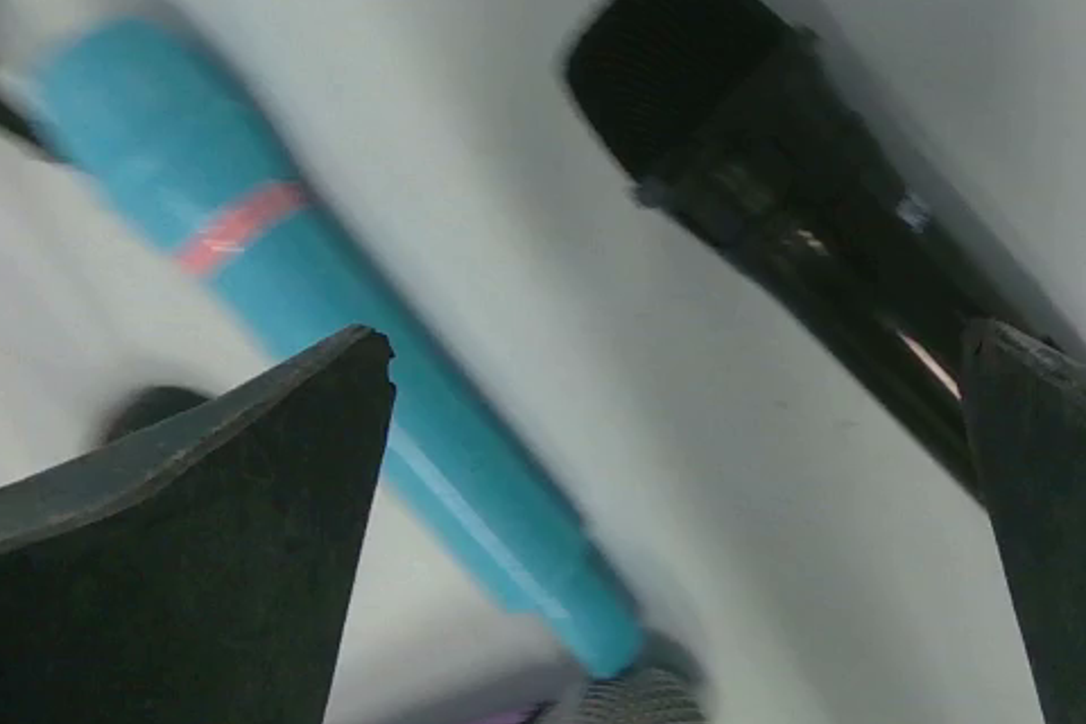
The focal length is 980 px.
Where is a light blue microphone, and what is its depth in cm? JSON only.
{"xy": [152, 121], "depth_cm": 25.0}
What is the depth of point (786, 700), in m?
0.297
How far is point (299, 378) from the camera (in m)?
0.115
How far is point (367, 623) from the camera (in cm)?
36.0
